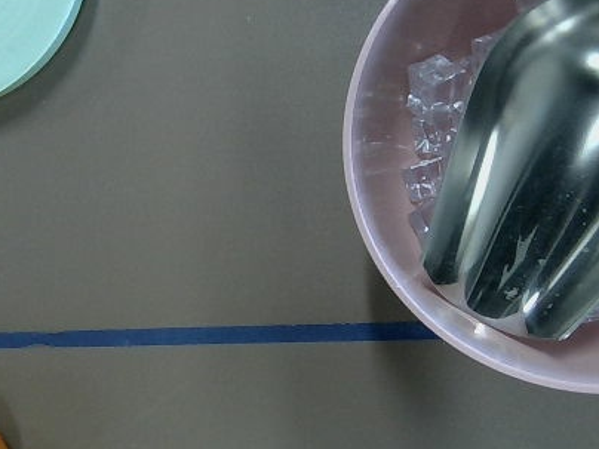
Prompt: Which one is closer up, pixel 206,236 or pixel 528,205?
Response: Pixel 528,205.

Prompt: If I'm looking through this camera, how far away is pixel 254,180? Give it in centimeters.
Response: ~39.0 centimeters.

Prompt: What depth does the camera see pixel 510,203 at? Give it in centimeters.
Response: ~28.4 centimeters.

